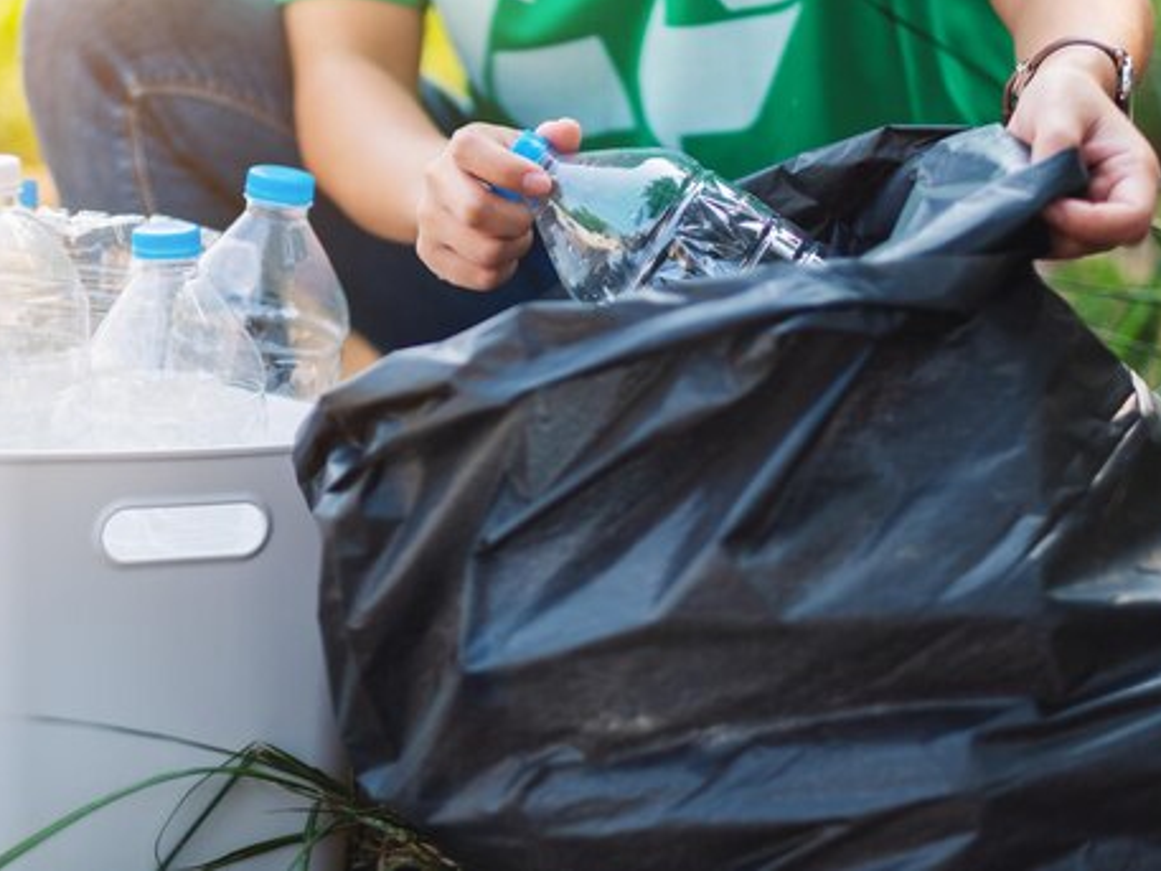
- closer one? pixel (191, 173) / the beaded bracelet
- The beaded bracelet, it seems.
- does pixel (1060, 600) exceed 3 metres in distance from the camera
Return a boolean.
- false
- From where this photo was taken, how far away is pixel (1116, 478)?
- The depth is 1.36 metres.
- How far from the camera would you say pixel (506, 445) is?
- 1.35 metres from the camera.
